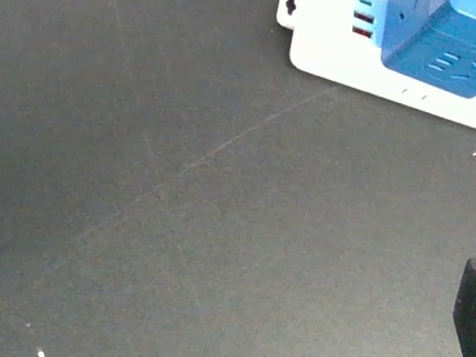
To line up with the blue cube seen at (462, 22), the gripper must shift right.
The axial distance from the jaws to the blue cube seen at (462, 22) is 149 millimetres.
